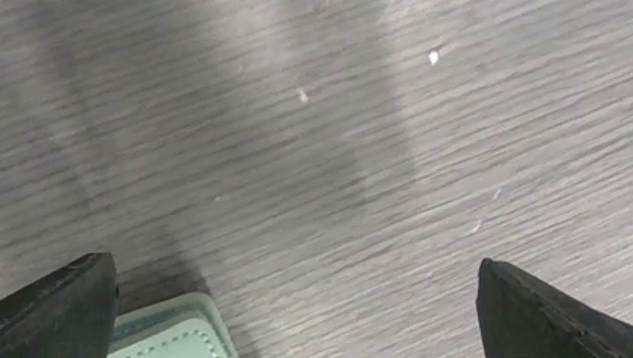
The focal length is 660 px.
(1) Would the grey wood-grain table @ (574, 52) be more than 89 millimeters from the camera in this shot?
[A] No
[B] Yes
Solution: B
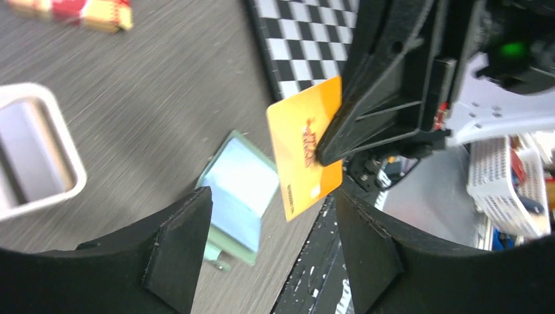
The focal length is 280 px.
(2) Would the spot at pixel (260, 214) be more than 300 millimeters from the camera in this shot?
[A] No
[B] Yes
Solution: B
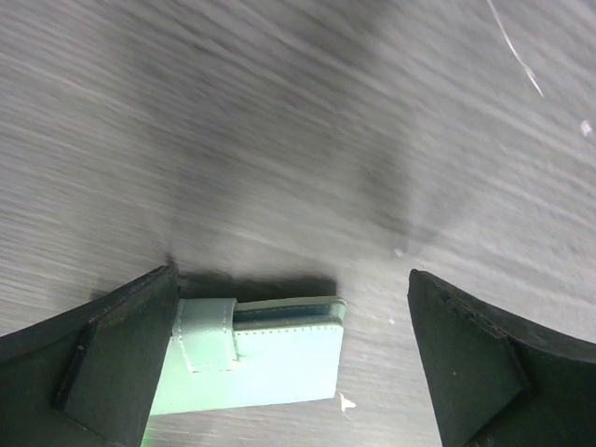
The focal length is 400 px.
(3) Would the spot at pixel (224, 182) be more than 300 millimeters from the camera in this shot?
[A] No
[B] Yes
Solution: A
